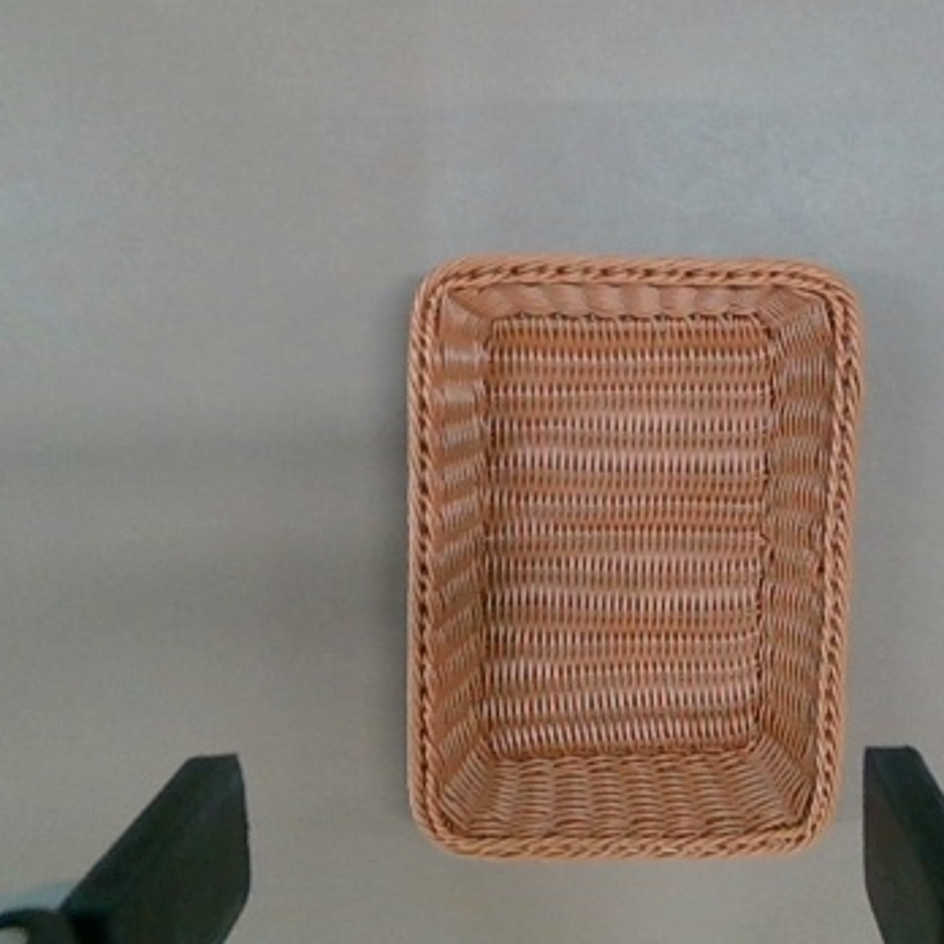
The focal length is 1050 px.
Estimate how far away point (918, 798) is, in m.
0.129
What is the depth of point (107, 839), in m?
0.644
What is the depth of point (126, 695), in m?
0.635
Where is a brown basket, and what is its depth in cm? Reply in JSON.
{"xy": [633, 424], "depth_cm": 62.4}
